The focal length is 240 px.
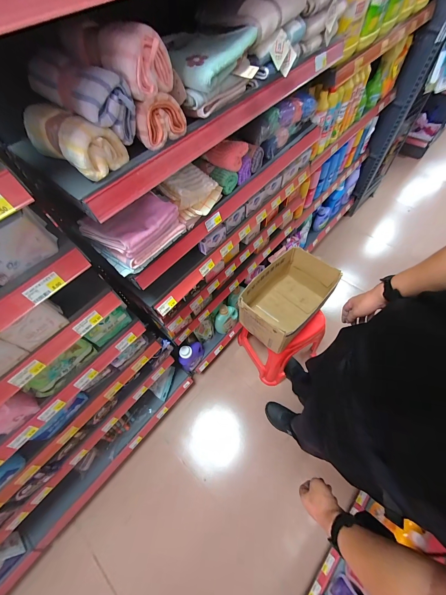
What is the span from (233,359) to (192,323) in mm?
549

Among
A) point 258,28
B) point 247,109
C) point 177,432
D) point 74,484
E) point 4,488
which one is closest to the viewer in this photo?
point 258,28

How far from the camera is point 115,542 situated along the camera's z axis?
1151 mm

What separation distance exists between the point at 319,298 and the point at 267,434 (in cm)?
82.3

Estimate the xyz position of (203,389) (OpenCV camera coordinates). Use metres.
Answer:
(-0.111, 0.528, 1.366)

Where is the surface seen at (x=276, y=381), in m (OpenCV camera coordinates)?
(0.304, 0.474, 1.354)

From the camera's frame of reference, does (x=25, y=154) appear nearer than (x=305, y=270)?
Yes

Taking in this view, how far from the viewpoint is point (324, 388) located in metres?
0.442

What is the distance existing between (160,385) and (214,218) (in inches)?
34.54

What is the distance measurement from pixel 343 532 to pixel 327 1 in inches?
43.27

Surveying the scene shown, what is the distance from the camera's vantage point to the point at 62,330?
51.7 centimetres

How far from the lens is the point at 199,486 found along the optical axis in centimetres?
132.1

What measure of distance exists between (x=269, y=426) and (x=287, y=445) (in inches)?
5.21

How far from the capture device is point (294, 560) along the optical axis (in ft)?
3.928

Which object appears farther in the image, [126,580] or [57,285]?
[126,580]

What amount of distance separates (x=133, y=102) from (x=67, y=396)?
0.690 metres

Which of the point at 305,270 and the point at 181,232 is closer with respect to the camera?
the point at 181,232

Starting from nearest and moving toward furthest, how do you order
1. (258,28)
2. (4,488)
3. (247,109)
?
1. (258,28)
2. (247,109)
3. (4,488)

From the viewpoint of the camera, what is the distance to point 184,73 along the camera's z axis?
426 millimetres

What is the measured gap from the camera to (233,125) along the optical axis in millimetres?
527

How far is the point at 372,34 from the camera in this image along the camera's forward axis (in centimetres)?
81.0

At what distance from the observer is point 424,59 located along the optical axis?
4.036ft

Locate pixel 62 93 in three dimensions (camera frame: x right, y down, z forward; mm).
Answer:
(-257, -328, 385)
